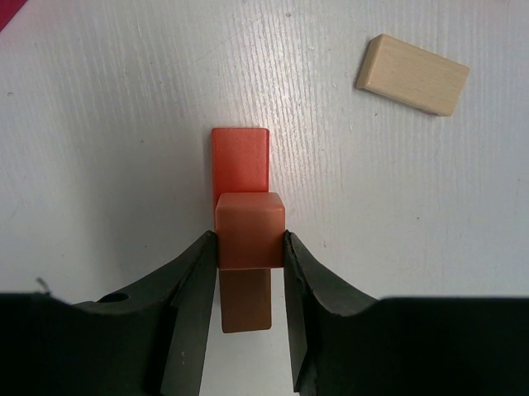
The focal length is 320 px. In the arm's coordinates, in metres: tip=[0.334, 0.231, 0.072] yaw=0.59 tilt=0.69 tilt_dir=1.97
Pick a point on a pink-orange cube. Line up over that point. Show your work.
Pink-orange cube: at (250, 229)
Spot straight below the gripper: (251, 238)
Offset right in the picture ~ -0.001 m
Offset up in the picture ~ 0.006 m
Picture right, in the arm's axes = (cos(yaw), sin(yaw)) = (cos(0.59), sin(0.59)) = (0.831, 0.556)
Picture up, in the arm's axes = (-sin(yaw), cos(yaw)) = (-0.556, 0.831)
Move = offset right * picture right + offset up * picture up = -0.001 * (0.831, 0.556) + 0.006 * (-0.556, 0.831) = (-0.004, 0.004) m
Target = tip + move = (0.334, 0.231) + (-0.004, 0.004) = (0.330, 0.235) m
Length of the move = sqrt((-0.004)**2 + 0.004**2) = 0.006 m
Lined up already (within 0.02 m)? 0.006 < 0.02, so yes
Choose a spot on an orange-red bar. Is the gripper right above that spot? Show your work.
Orange-red bar: at (240, 161)
Spot straight below the gripper: (251, 238)
Offset right in the picture ~ -0.003 m
Offset up in the picture ~ 0.033 m
Picture right, in the arm's axes = (cos(yaw), sin(yaw)) = (cos(0.59), sin(0.59)) = (0.831, 0.556)
Picture up, in the arm's axes = (-sin(yaw), cos(yaw)) = (-0.556, 0.831)
Move = offset right * picture right + offset up * picture up = -0.003 * (0.831, 0.556) + 0.033 * (-0.556, 0.831) = (-0.021, 0.026) m
Target = tip + move = (0.334, 0.231) + (-0.021, 0.026) = (0.313, 0.257) m
Length of the move = sqrt((-0.021)**2 + 0.026**2) = 0.033 m
Lined up (within 0.02 m)? 0.033 >= 0.02, so no
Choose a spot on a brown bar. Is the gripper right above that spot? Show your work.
Brown bar: at (246, 301)
Spot straight below the gripper: (251, 238)
Offset right in the picture ~ 0.001 m
Offset up in the picture ~ -0.049 m
Picture right, in the arm's axes = (cos(yaw), sin(yaw)) = (cos(0.59), sin(0.59)) = (0.831, 0.556)
Picture up, in the arm's axes = (-sin(yaw), cos(yaw)) = (-0.556, 0.831)
Move = offset right * picture right + offset up * picture up = 0.001 * (0.831, 0.556) + (-0.049) * (-0.556, 0.831) = (0.028, -0.040) m
Target = tip + move = (0.334, 0.231) + (0.028, -0.040) = (0.362, 0.191) m
Length of the move = sqrt(0.028**2 + (-0.040)**2) = 0.049 m
Lined up (within 0.02 m)? 0.049 >= 0.02, so no
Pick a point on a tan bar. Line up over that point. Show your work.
Tan bar: at (412, 74)
Spot straight below the gripper: (251, 238)
Offset right in the picture ~ 0.097 m
Offset up in the picture ~ 0.082 m
Picture right, in the arm's axes = (cos(yaw), sin(yaw)) = (cos(0.59), sin(0.59)) = (0.831, 0.556)
Picture up, in the arm's axes = (-sin(yaw), cos(yaw)) = (-0.556, 0.831)
Move = offset right * picture right + offset up * picture up = 0.097 * (0.831, 0.556) + 0.082 * (-0.556, 0.831) = (0.035, 0.122) m
Target = tip + move = (0.334, 0.231) + (0.035, 0.122) = (0.369, 0.353) m
Length of the move = sqrt(0.035**2 + 0.122**2) = 0.127 m
Lined up already (within 0.02 m)? 0.127 >= 0.02, so no
